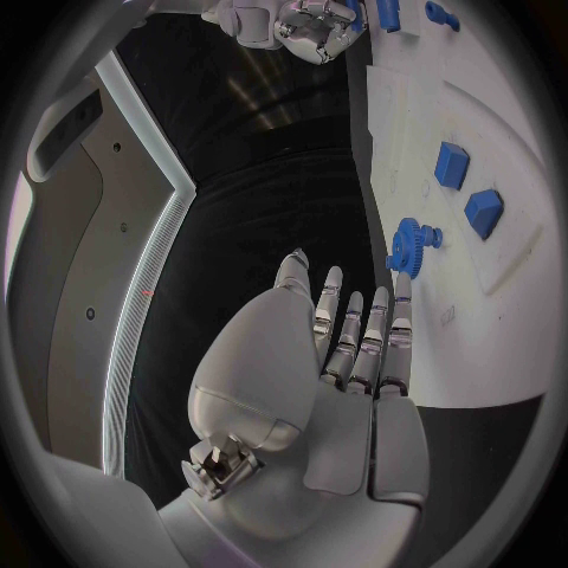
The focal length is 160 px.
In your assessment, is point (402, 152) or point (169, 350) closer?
point (402, 152)

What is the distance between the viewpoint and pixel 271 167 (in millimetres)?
1055

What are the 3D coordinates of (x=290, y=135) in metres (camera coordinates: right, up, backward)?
(0.032, 0.870, -0.959)

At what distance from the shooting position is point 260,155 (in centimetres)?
111.1

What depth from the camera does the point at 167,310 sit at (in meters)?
0.896

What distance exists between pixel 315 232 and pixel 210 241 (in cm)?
69.6

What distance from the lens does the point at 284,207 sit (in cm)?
85.1

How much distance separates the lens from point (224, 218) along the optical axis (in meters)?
1.011

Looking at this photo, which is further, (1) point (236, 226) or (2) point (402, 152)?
(1) point (236, 226)

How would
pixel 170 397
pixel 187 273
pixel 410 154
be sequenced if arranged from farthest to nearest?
pixel 187 273
pixel 170 397
pixel 410 154

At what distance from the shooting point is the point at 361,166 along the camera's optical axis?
36.8 centimetres

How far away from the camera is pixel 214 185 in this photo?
4.144ft

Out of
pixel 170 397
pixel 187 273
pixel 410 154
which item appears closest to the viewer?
pixel 410 154

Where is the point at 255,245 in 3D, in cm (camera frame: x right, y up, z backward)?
(-16.6, 16.3, -82.0)

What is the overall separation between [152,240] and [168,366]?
856mm

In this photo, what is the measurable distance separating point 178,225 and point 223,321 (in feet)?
3.305

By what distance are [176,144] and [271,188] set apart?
1022 millimetres

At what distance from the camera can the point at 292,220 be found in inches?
31.32

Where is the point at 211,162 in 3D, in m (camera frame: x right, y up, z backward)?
(-0.682, 0.884, -1.180)

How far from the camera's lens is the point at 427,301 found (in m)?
0.105

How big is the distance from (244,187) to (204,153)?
541 mm

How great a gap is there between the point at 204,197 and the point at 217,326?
1051mm

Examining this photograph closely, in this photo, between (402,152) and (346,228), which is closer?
(402,152)
